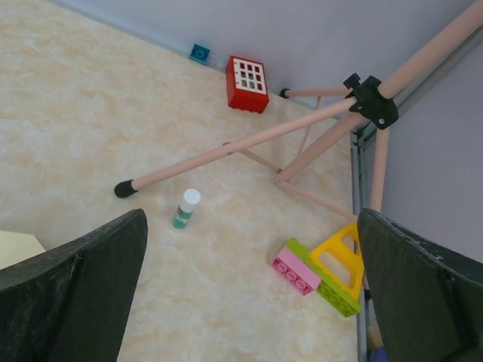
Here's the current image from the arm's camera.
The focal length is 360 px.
width across the red block @ (247, 91) - 6.8 cm.
lens-to-red block @ (247, 91) distance - 60.2 cm.
distance from camera to the glue stick - 40.0 cm.
